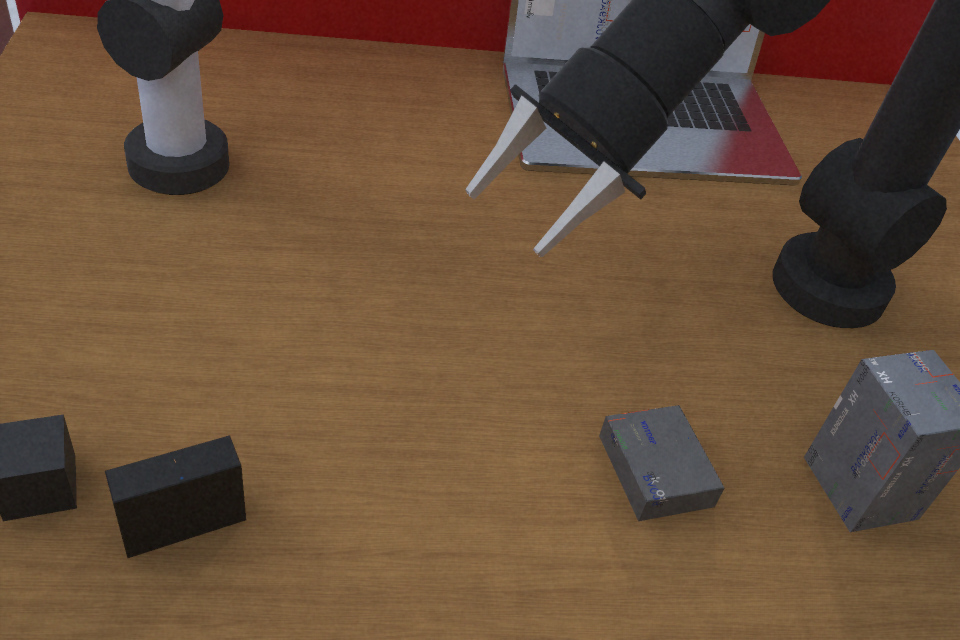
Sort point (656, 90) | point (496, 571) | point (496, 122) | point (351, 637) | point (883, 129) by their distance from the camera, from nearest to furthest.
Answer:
point (656, 90), point (351, 637), point (496, 571), point (883, 129), point (496, 122)

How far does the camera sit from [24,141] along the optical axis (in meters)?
1.007

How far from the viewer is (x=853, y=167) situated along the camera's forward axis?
886 mm

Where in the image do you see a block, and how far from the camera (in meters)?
[36,468], 0.663 meters

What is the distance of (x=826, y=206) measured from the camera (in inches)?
35.56

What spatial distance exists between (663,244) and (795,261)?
0.136 metres

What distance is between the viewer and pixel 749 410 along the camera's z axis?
856mm

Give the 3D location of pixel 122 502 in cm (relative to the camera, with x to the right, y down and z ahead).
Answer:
(-23.9, 12.2, 63.2)

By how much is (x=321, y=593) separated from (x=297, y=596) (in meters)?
0.017

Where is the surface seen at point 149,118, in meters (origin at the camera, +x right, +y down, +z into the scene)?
(-0.327, -0.199, 0.935)

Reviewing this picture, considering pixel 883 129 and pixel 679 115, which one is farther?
pixel 679 115

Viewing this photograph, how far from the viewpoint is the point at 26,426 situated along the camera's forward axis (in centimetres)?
68.7

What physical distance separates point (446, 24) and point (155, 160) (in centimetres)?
46.2

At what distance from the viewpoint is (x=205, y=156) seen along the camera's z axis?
38.14 inches

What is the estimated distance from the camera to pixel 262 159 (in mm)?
1035

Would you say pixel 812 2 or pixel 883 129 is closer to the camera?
pixel 812 2

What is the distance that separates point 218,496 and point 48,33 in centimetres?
76.8

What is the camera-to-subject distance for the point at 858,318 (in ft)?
3.080
